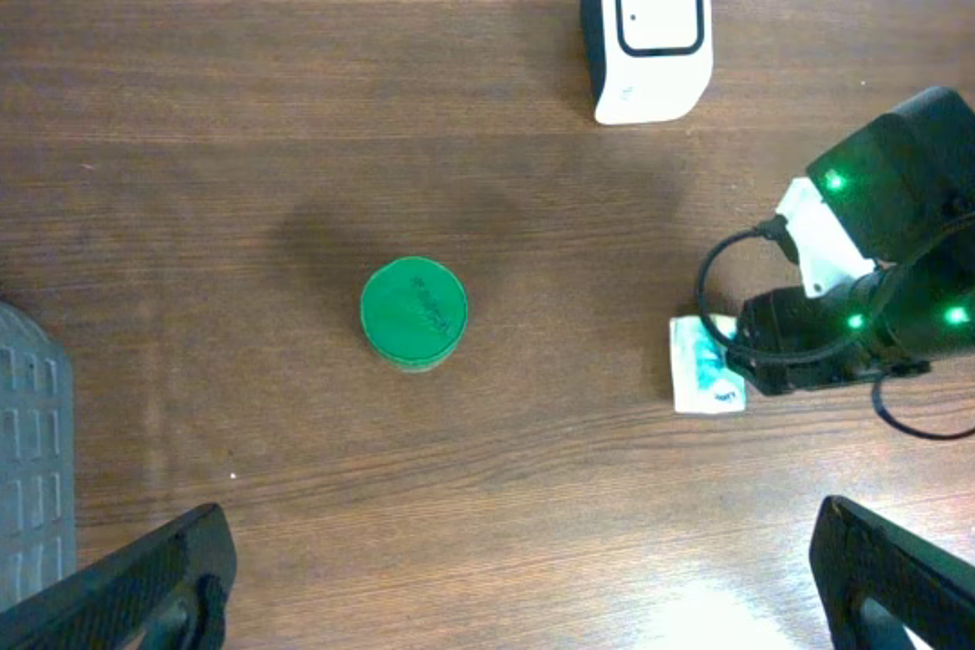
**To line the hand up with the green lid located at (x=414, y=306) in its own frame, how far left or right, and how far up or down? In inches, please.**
Aligning the claw with the green lid located at (x=414, y=306) in the gripper frame takes 3 in left and 3 in down.

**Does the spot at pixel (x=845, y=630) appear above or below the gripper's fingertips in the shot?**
In the shot, the spot at pixel (x=845, y=630) is below the gripper's fingertips.

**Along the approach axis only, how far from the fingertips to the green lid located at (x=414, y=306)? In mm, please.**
Moving straight along its axis, the tool tip reaches the level of the green lid located at (x=414, y=306) after 261 mm.

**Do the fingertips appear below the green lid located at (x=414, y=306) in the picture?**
Yes.

